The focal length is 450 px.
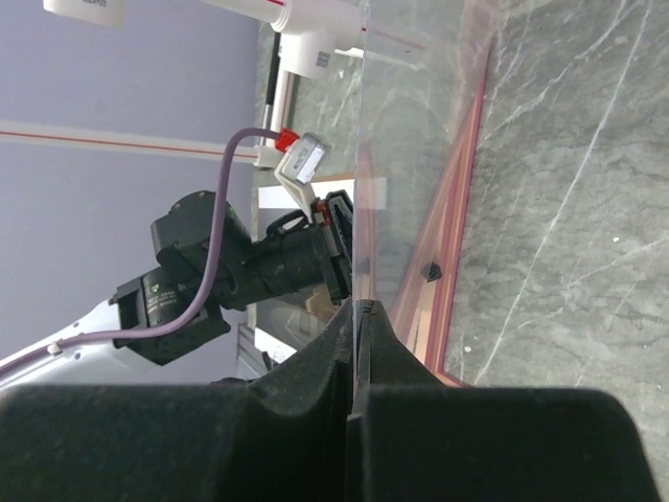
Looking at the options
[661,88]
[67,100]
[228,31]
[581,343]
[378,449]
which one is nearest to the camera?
[378,449]

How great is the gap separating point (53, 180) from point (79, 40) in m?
0.228

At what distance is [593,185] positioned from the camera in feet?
1.011

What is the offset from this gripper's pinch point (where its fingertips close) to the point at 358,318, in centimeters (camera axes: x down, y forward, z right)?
(0.0, -3.0, -0.3)

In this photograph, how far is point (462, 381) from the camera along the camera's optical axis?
42.1cm

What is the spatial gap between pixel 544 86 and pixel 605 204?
0.109m

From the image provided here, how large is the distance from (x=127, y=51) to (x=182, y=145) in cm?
25.3

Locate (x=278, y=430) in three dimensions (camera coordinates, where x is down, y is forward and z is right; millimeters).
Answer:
(17, 44, -5)

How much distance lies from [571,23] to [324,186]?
38.3cm

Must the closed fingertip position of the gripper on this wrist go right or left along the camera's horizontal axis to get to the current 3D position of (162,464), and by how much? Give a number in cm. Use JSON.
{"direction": "left", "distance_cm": 2.1}

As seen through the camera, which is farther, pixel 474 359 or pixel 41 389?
pixel 474 359

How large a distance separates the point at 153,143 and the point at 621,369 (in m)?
0.623

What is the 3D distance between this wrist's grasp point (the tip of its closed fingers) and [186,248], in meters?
0.252

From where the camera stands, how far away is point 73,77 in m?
0.765

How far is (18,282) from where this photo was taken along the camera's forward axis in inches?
30.21

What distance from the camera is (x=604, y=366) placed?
0.301 meters

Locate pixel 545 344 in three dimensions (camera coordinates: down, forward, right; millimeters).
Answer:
(74, 344, 167)

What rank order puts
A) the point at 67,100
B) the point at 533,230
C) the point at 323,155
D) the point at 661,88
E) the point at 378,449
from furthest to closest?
the point at 67,100 → the point at 323,155 → the point at 533,230 → the point at 661,88 → the point at 378,449

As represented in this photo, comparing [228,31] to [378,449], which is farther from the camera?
[228,31]

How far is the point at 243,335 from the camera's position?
955mm

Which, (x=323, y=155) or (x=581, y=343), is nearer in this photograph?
(x=581, y=343)

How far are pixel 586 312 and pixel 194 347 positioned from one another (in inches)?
13.04

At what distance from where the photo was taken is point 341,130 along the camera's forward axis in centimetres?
61.1

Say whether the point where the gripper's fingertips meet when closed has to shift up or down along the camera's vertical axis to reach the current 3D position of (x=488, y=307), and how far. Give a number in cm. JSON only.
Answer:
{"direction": "down", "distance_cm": 3.3}

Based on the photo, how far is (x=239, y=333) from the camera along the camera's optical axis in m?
0.972

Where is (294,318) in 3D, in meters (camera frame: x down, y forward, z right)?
(0.108, 0.739, -0.063)

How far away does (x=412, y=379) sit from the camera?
8.0 cm
